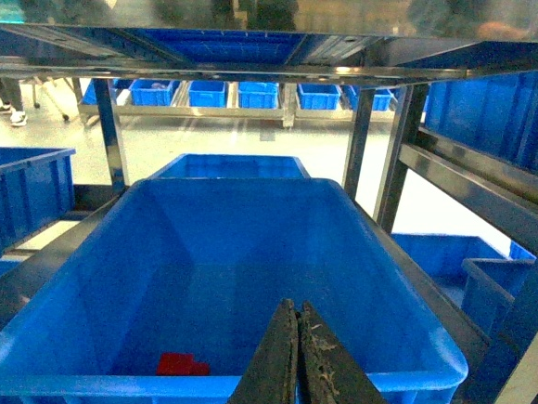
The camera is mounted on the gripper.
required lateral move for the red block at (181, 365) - Left
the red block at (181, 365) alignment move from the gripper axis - Left 8.9 cm, then down 24.7 cm
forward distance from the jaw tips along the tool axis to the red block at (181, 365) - 19.0 cm
